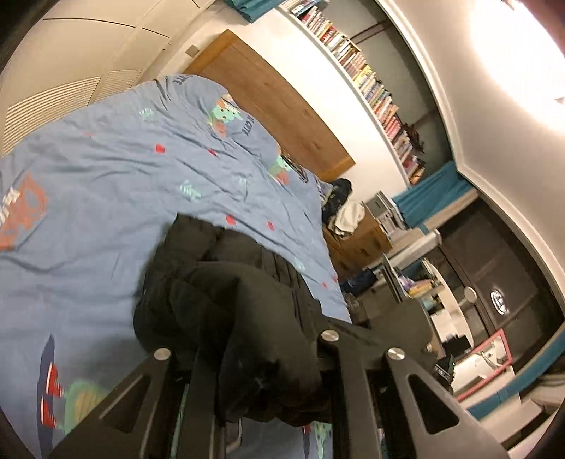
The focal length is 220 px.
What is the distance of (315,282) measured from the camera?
0.993m

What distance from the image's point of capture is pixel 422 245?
213.7 cm

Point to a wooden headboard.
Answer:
[275,99]

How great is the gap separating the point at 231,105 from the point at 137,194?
43.53 inches

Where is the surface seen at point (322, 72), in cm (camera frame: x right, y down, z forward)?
(33.7, -130.7, 133.2)

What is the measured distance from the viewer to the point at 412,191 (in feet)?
6.887

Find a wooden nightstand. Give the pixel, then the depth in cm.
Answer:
(357, 237), 202.0 cm

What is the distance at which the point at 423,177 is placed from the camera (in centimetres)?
213.2

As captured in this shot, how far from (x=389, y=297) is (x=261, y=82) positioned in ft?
7.527

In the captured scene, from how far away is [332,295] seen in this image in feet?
3.473

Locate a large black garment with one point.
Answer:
[219,282]

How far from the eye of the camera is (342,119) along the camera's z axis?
5.254ft

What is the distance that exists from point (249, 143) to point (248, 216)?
67.0cm

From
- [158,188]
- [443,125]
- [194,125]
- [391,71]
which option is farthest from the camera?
[443,125]

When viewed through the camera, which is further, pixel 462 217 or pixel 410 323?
pixel 462 217

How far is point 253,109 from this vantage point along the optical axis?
57.29 inches

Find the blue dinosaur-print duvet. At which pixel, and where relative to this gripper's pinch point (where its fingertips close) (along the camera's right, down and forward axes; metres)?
[106,170], offset (-0.432, -0.205, 0.264)

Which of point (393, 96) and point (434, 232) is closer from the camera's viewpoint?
point (393, 96)

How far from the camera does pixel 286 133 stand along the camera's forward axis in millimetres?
1617

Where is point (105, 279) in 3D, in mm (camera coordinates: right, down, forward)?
(-310, 73, 290)

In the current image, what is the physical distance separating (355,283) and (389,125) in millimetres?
1597

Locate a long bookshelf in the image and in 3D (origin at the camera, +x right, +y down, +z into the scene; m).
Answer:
(371, 81), at (0.791, -1.348, 1.392)
